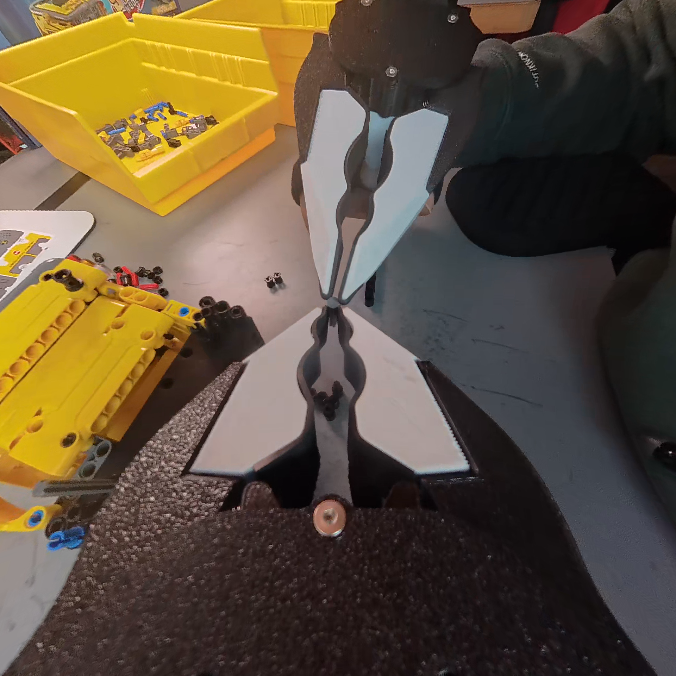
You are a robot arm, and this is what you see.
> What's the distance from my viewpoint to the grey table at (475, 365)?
I'd say 196 mm.
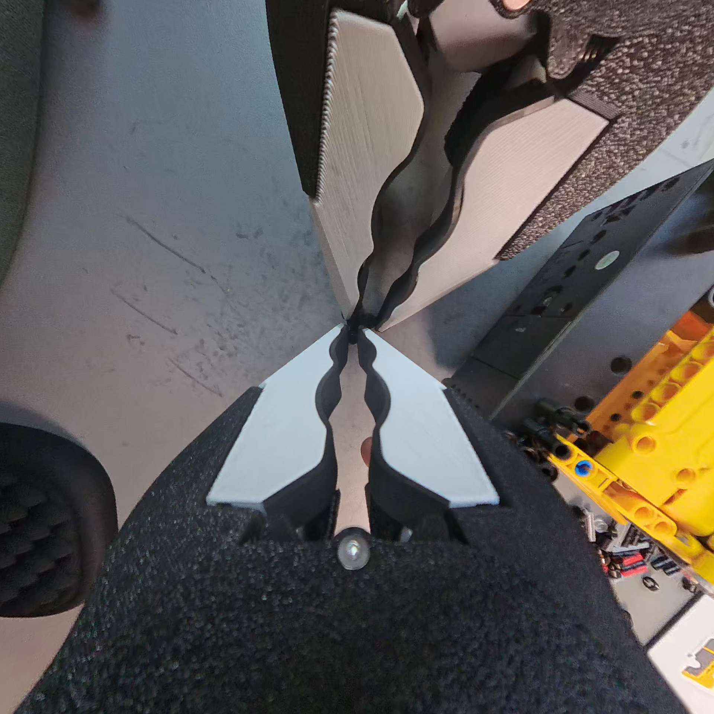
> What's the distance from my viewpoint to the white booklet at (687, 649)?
I'd say 220 mm.
